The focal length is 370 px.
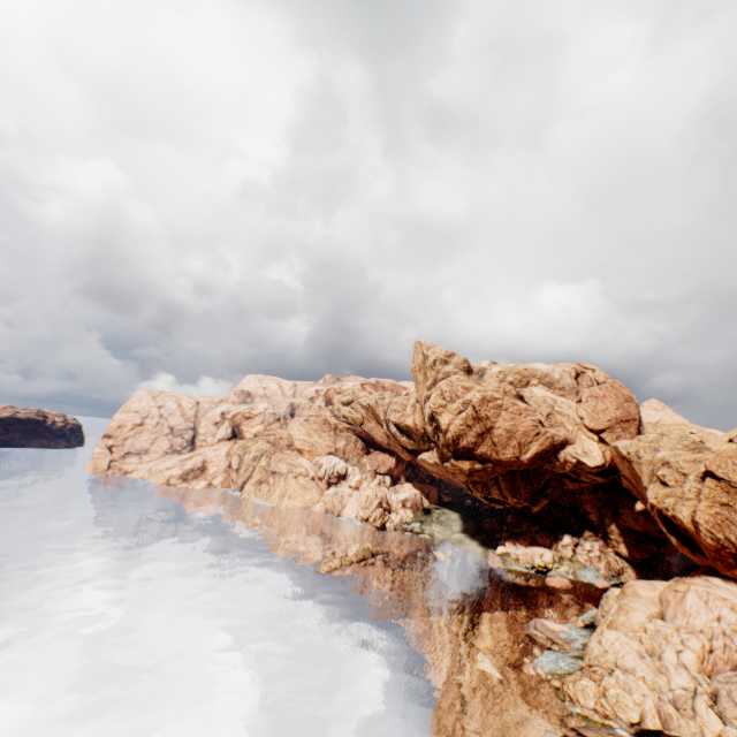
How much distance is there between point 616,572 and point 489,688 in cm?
5199

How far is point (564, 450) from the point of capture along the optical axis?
6744 cm

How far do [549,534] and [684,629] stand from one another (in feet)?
134

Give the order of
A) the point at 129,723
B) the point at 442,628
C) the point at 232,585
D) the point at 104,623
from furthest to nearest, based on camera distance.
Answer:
the point at 232,585 > the point at 442,628 > the point at 104,623 > the point at 129,723

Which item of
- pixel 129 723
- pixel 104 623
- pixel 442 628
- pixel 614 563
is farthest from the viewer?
pixel 614 563

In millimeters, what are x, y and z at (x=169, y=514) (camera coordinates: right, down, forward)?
(-42957, 31501, 79688)

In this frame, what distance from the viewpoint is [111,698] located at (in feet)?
96.8

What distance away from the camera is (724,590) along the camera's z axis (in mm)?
40094

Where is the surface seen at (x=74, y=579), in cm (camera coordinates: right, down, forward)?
(-3778, 2713, 4731)

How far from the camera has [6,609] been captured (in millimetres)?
39406

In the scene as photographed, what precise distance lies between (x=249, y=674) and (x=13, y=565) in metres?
39.2

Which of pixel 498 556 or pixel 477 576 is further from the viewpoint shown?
pixel 498 556

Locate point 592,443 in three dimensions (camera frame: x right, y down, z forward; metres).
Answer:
(41.75, 14.06, 68.69)

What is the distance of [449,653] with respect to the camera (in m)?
41.0

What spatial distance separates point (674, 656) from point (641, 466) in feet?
84.4

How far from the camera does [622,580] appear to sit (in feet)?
234

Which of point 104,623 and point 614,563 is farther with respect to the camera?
point 614,563

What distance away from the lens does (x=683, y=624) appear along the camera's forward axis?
37500mm

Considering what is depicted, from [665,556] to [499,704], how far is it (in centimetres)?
6893

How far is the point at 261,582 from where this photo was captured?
174 ft

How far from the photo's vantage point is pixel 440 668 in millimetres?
38219

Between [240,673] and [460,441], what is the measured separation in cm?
4579

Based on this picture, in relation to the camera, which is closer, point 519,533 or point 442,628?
point 442,628
